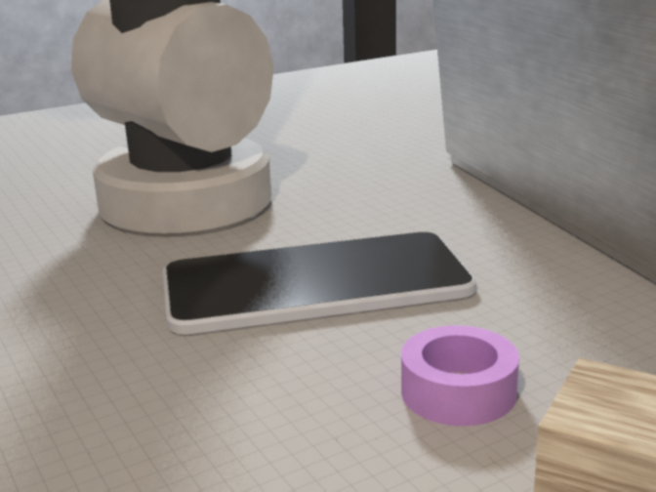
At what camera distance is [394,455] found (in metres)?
0.335

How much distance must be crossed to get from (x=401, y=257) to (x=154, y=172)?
171mm

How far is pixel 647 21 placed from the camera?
0.406 meters

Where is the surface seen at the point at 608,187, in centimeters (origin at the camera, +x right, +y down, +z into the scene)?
(15.3, -3.2, 47.2)

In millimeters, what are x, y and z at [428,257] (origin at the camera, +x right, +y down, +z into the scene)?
(55, 6, 482)

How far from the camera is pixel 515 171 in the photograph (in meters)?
0.563

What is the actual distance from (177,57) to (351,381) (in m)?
0.224

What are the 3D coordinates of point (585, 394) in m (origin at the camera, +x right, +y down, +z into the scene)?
(0.085, 0.049, 0.287)

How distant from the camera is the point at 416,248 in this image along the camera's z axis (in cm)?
49.4

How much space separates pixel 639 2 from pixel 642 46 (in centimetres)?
2.1

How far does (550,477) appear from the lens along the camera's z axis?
0.279 metres

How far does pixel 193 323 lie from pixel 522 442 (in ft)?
0.557

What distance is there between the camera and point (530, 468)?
0.325 m

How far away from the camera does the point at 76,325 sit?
1.450 ft

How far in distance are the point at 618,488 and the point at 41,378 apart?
0.255 metres

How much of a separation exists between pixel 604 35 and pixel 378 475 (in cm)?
25.5

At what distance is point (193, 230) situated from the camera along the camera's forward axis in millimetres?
540

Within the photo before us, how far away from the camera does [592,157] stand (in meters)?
0.479
